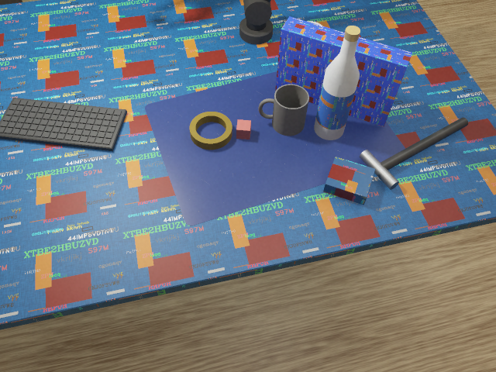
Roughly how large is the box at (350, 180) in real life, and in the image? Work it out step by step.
Physical size ~ 9.7 cm
Edges: (328, 173), (369, 187)
Apparent size = sqrt((369 - 328)**2 + (187 - 173)**2) = 43 px
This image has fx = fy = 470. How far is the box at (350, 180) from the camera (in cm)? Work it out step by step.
Distance = focal length * physical size / apparent size = 470 * 9.7 / 43 = 106.0 cm
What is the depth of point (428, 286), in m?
1.625
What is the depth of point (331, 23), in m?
1.442
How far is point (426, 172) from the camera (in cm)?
113.1
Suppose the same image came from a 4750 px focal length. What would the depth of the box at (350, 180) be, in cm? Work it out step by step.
Distance = focal length * physical size / apparent size = 4750 * 9.7 / 43 = 1071.5 cm
